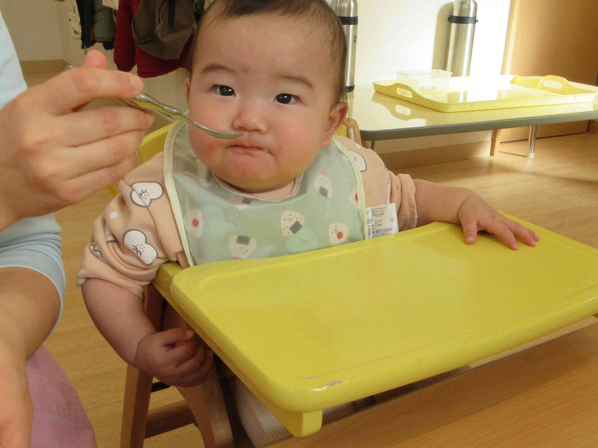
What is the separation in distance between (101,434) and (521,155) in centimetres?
275

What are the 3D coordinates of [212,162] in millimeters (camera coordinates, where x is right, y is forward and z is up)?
(-106, 763, 75)

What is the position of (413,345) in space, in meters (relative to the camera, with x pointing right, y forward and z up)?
(0.09, 0.48, -0.10)

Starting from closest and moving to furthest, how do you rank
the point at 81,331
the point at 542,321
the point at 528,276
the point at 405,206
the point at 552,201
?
the point at 542,321
the point at 528,276
the point at 405,206
the point at 81,331
the point at 552,201

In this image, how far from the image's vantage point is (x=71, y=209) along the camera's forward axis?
248cm

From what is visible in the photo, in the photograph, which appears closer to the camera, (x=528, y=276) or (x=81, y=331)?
(x=528, y=276)

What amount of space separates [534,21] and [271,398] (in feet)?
10.6

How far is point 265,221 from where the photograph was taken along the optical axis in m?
0.79

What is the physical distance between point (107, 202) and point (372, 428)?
2.37m

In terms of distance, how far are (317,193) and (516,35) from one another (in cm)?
269

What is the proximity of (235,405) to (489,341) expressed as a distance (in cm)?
42

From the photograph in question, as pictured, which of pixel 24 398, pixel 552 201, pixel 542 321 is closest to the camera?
pixel 24 398

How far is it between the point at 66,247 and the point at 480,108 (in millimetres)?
1551

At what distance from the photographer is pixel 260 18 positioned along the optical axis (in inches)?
30.4

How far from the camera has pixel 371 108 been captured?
230 centimetres

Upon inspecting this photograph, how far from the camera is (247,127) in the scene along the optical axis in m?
0.74

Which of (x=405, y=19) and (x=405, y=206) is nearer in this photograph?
(x=405, y=206)

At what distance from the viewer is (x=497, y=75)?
3.07 meters

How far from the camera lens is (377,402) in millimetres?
807

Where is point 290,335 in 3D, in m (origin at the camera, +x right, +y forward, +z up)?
(-0.01, 0.49, -0.09)

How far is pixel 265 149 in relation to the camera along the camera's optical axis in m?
0.76

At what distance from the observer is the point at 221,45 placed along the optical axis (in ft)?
2.51

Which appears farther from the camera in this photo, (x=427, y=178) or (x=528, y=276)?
(x=427, y=178)
